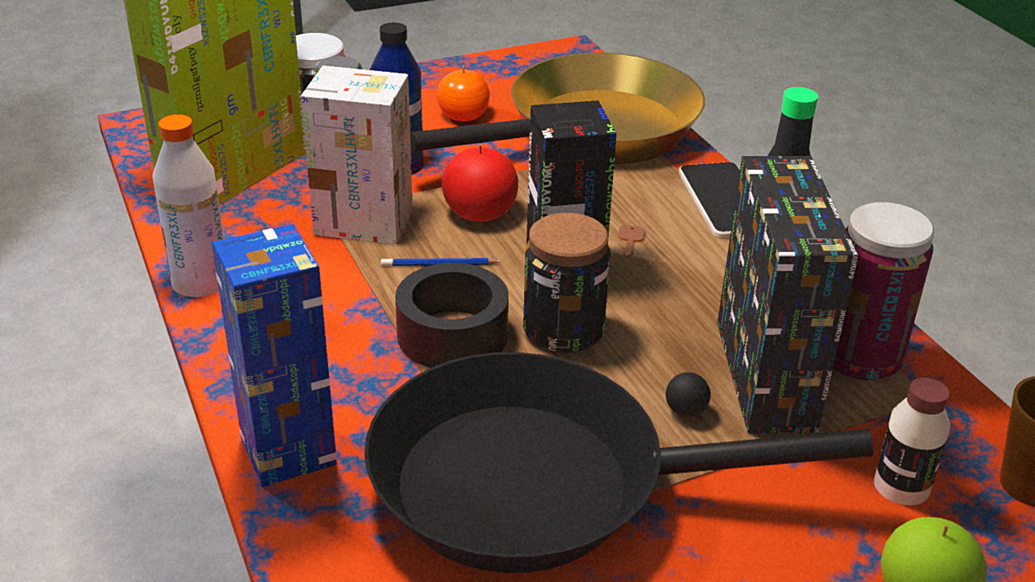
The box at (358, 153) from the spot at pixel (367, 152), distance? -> approx. 0.4 inches
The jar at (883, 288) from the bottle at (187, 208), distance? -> approx. 25.5 inches
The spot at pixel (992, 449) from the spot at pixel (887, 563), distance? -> approx. 8.9 inches
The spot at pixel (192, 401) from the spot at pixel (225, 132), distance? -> approx. 13.9 inches
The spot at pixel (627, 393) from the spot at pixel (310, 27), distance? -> approx. 121.7 inches
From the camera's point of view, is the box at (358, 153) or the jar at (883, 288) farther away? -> the box
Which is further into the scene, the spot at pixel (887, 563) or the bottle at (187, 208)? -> the bottle at (187, 208)
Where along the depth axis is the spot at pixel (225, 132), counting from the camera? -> approx. 52.3 inches
